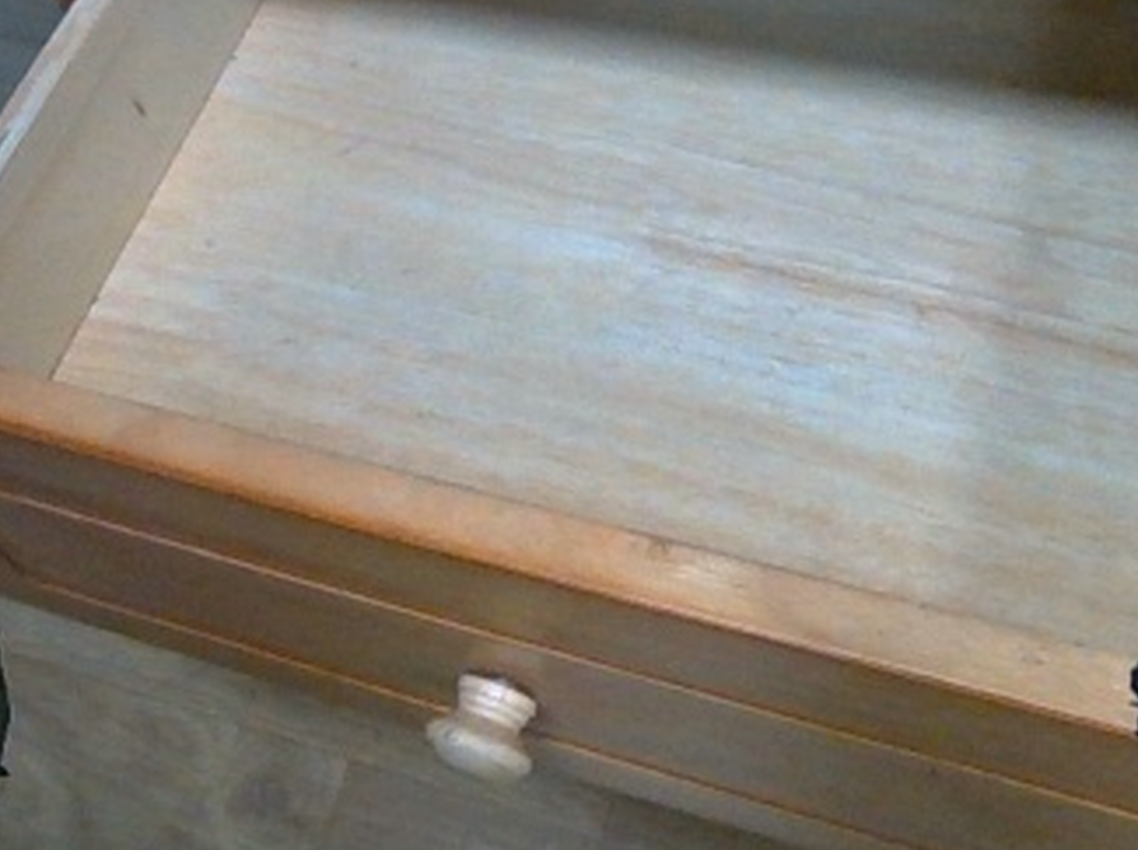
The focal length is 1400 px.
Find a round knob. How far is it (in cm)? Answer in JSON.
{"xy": [477, 736], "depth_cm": 30.5}
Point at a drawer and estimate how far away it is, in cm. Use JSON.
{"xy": [751, 316], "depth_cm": 39.4}
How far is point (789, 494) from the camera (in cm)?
36.4
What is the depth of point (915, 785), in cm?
27.8
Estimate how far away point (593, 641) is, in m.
0.274
